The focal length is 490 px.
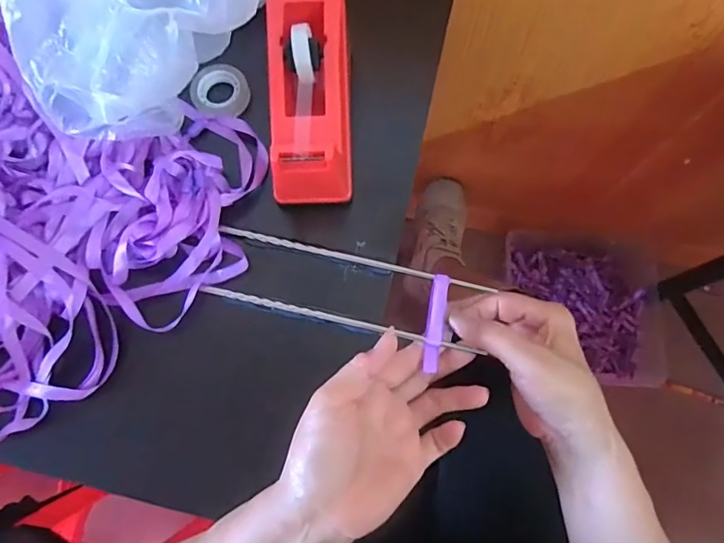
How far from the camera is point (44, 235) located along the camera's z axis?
367 millimetres

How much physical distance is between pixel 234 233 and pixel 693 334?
964 millimetres

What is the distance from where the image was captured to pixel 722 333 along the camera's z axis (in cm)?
114.7

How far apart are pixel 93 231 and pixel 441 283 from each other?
0.858 feet

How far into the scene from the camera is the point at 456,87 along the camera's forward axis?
671 millimetres

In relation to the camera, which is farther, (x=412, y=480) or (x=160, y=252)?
(x=160, y=252)

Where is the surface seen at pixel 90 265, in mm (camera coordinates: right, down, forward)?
(-200, -4, 368)

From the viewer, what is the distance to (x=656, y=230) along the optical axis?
103.0cm

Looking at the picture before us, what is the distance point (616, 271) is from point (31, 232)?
1.08 m

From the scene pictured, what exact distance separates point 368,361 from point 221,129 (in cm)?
24.1

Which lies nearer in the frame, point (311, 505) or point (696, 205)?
point (311, 505)

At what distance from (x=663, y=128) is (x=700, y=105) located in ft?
0.20

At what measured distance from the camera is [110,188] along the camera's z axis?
373mm

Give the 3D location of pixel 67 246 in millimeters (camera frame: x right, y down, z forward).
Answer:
(-218, -18, 369)

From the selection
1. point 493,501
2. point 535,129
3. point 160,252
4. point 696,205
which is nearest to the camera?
point 160,252

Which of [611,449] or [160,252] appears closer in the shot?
[611,449]

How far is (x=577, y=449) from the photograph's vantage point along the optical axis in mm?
324

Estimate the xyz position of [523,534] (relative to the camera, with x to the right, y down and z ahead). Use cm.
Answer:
(15.2, 24.8, 46.5)

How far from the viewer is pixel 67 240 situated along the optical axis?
0.37m

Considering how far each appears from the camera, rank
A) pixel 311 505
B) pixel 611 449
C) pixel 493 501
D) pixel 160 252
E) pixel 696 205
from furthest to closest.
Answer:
pixel 696 205
pixel 493 501
pixel 160 252
pixel 611 449
pixel 311 505

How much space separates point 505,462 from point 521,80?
0.47 m

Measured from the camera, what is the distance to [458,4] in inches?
21.04

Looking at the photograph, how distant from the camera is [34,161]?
0.37m
